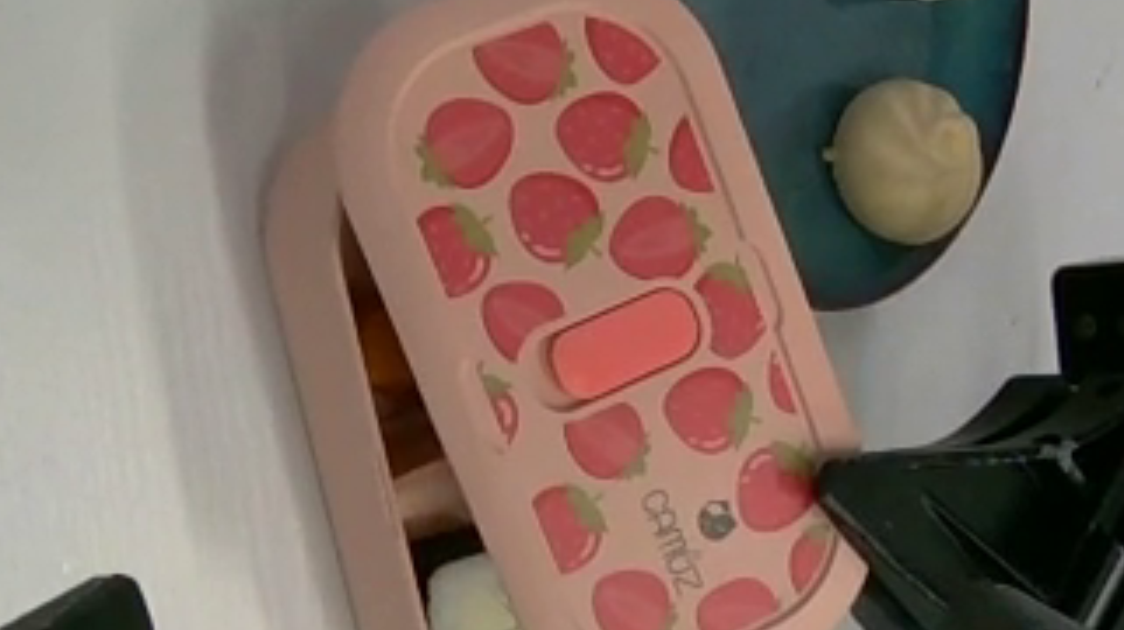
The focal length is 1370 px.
**If you counted objects on each side of the photo's vertical midline, which side's count, right or left, would leave out the beige dumpling?
[1] left
[2] right**
[1]

**Which of the lid or the beige dumpling would leave more free room in a box after being packed?
[1] the beige dumpling
[2] the lid**
[1]

**When carrying the beige dumpling past obstacles, does the arm need less clearance than with the lid?
[1] no
[2] yes**
[2]

**In the horizontal range covered by the beige dumpling and the lid, is the lid at the right or left end?
[1] right
[2] left**
[2]

